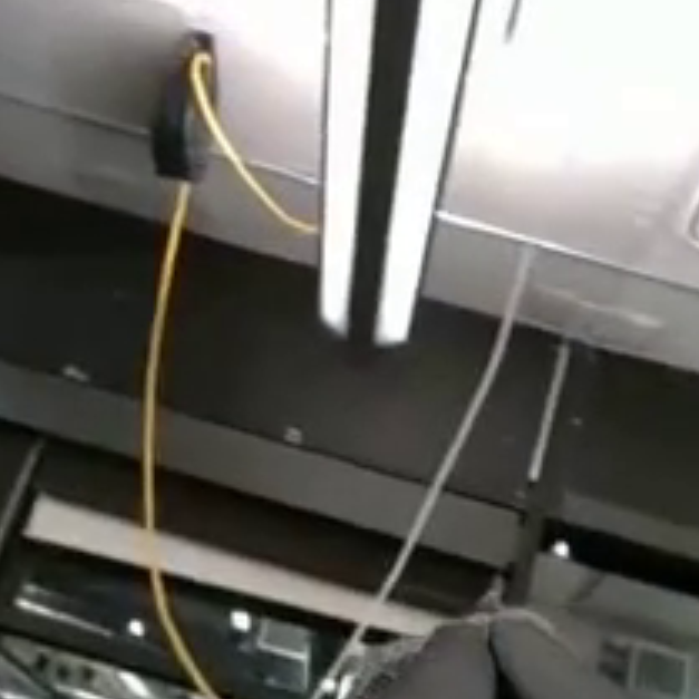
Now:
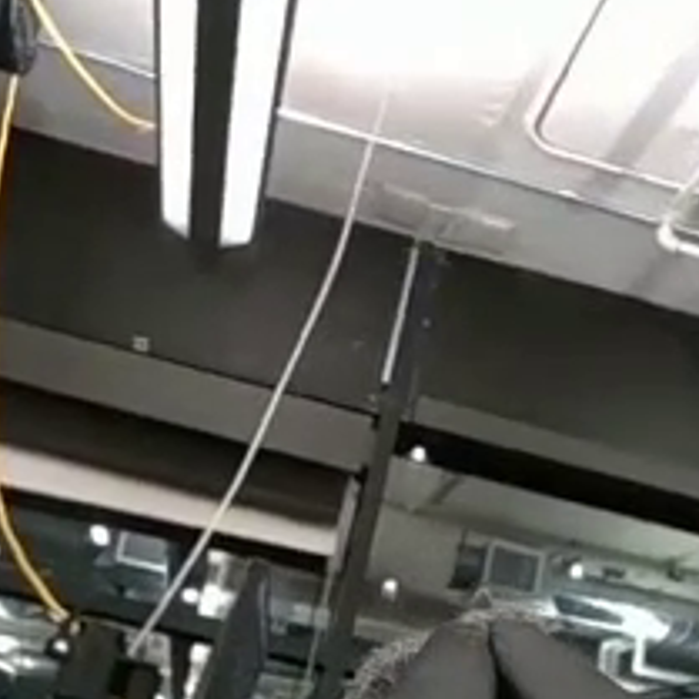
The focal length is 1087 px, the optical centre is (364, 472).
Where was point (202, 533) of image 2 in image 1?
[352, 626]
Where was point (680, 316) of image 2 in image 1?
out of view
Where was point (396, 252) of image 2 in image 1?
[544, 350]
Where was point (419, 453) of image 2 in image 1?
[562, 549]
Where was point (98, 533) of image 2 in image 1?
[239, 619]
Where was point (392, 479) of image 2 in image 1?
[537, 576]
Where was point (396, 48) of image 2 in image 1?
[552, 153]
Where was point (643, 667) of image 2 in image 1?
out of view
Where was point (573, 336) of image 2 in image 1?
out of view
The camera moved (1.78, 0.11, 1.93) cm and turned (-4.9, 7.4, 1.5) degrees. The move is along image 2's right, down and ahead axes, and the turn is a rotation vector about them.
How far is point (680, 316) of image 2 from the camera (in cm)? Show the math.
Same point in image 1: out of view, so can't triangulate
Depth: about 346.2 cm
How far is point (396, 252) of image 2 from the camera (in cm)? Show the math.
Same point in image 1: (544, 350)
Lens distortion: small
Without the rotation = (544, 350) rotated by (4.9, -7.4, -1.5) degrees = (399, 254)
Disparity in x = 399 - 396 = 3 px, too small to triangulate
Depth: about 347.9 cm
